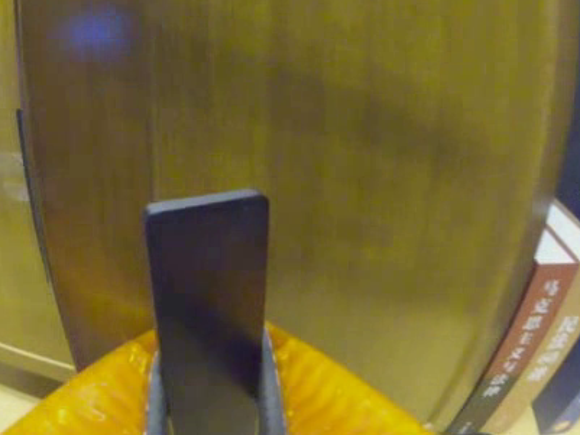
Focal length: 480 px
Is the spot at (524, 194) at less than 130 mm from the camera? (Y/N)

N

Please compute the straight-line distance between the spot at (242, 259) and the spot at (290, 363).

41 mm

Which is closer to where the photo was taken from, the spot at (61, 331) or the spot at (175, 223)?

the spot at (175, 223)

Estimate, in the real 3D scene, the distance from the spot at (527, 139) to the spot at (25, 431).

280 mm

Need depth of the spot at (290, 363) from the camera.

125 mm

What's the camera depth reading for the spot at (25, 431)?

79 mm

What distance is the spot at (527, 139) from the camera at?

248 mm

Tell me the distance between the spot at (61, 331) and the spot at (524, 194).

394 mm

